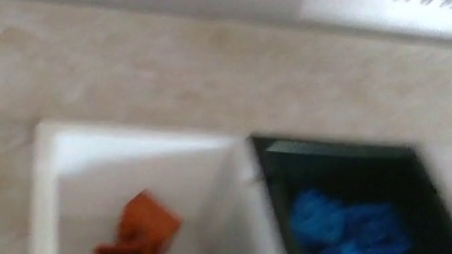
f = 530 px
(1) Is the orange-brown studded plastic brick at pixel <150, 225> under 1.3 cm across?
1) Yes
2) No
Solution: 2
(2) Which way does the orange-brown studded plastic brick at pixel <150, 225> need to move, left or right, to be horizontally centred in the photo?
1) left
2) right
Solution: 2
